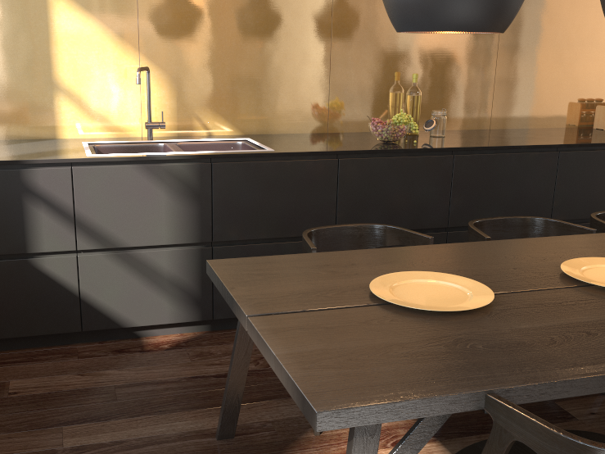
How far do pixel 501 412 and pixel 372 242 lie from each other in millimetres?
1544

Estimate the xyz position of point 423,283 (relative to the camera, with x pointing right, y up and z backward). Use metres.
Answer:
(0.37, -0.17, -2.24)

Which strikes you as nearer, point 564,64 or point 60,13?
point 60,13

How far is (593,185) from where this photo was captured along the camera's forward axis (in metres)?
4.07

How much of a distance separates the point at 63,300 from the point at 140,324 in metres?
0.38

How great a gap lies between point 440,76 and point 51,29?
2.22 metres

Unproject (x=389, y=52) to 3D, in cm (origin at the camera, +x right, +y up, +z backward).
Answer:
(50, 100, -426)

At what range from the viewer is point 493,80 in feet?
14.8

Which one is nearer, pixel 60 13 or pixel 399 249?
pixel 399 249

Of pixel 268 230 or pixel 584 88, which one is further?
pixel 584 88

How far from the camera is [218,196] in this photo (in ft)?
11.1

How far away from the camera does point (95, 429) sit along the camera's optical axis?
2621mm

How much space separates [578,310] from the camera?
205 centimetres

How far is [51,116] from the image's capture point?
373cm

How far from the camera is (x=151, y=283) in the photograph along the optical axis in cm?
339

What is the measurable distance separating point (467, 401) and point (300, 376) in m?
0.36

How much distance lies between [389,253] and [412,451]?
1.03 metres

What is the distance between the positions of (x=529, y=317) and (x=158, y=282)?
1.92m

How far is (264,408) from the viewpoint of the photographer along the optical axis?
2823 millimetres

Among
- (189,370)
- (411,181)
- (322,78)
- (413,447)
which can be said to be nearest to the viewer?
(413,447)

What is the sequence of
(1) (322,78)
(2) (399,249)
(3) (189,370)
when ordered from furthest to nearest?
1. (1) (322,78)
2. (3) (189,370)
3. (2) (399,249)

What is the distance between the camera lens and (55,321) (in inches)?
129

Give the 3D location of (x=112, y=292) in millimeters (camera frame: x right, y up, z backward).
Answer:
(-889, -308, -3337)
